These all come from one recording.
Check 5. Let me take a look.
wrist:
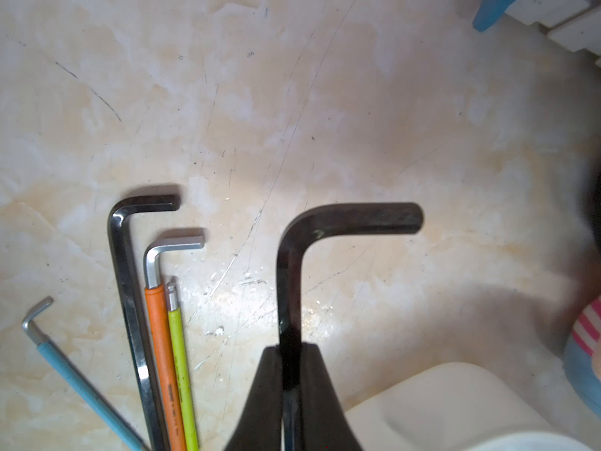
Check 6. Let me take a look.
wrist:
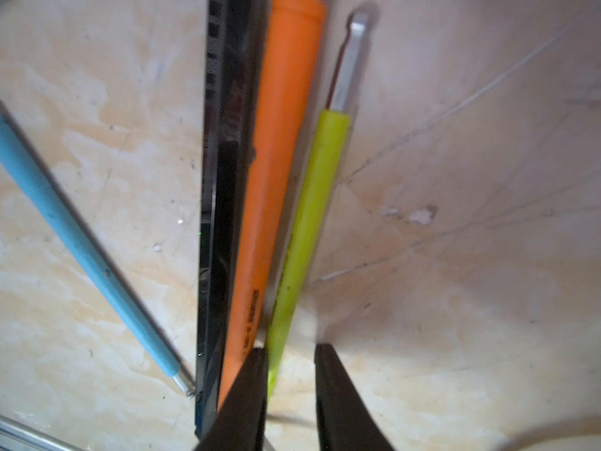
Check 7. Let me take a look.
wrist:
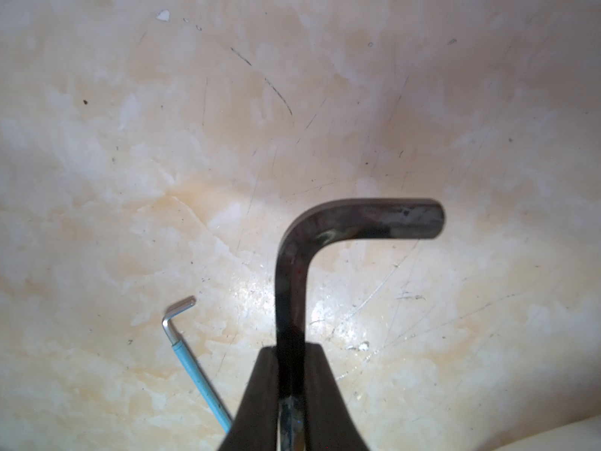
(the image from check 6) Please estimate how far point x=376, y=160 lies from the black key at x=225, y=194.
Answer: 4.2 centimeters
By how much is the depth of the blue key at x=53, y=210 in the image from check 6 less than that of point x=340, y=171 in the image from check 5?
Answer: 8.5 centimeters
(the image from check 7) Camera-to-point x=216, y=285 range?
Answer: 16.7 centimeters
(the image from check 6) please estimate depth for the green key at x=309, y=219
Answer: 7.0 centimeters
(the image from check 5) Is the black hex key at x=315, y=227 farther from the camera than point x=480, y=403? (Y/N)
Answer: N
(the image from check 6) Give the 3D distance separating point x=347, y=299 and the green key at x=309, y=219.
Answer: 3.5 centimeters
